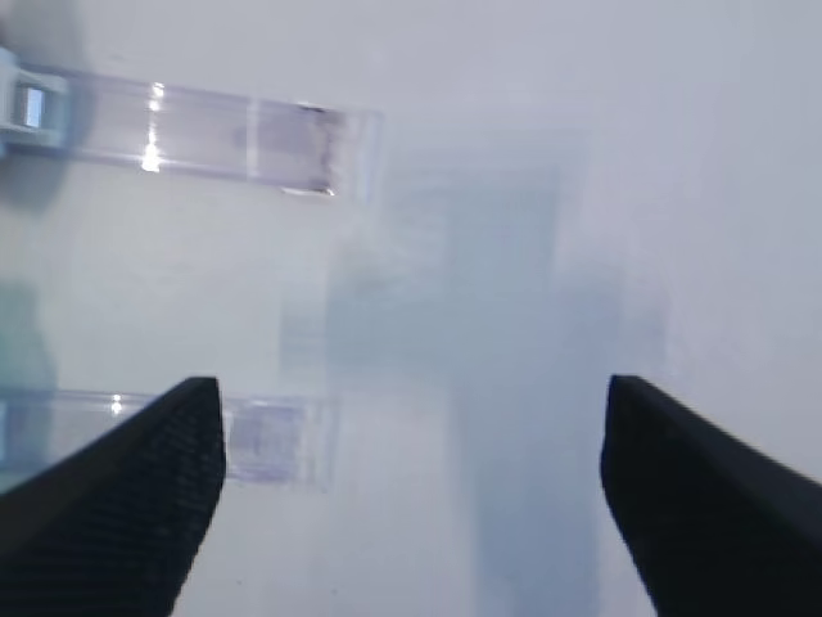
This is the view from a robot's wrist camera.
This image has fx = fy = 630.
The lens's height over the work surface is 0.260 metres.
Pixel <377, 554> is 0.000 metres above the work surface.
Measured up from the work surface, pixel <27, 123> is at 0.026 metres.
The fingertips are 0.143 metres off the work surface.
